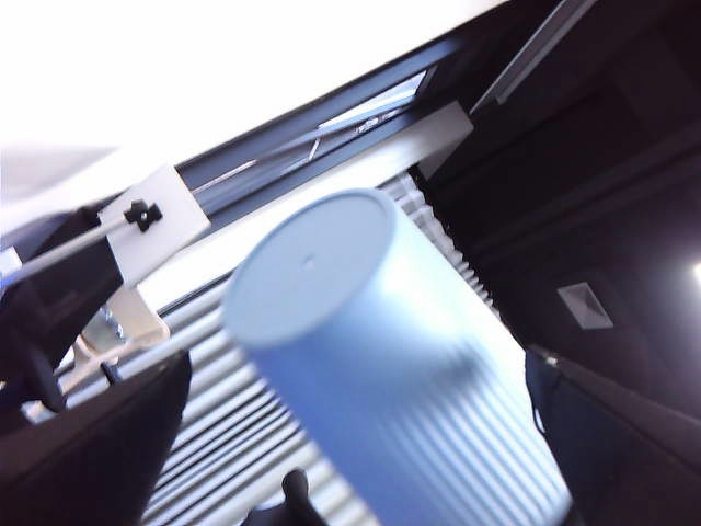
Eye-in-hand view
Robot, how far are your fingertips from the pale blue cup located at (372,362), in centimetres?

0.4 centimetres

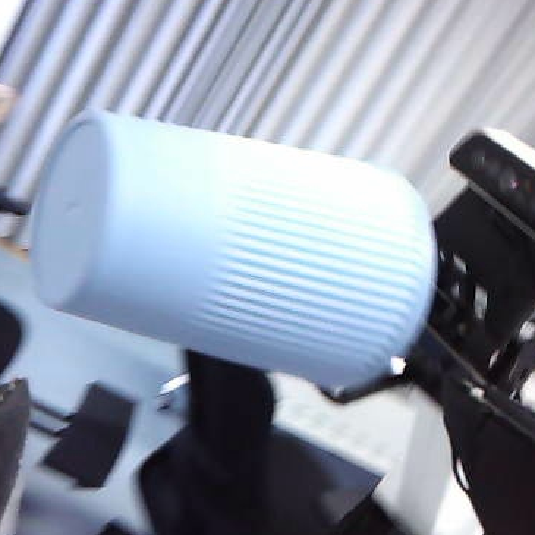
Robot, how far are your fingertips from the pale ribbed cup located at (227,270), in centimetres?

7.9 centimetres

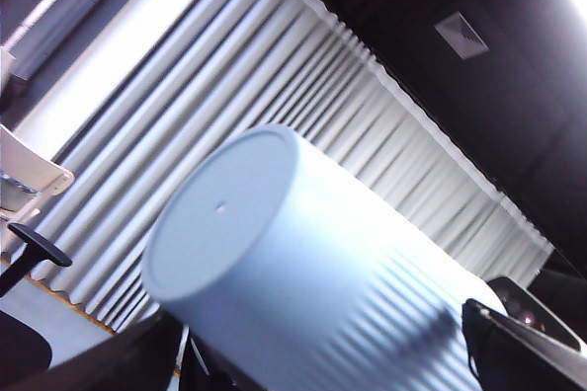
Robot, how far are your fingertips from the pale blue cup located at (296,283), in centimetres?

1.9 centimetres

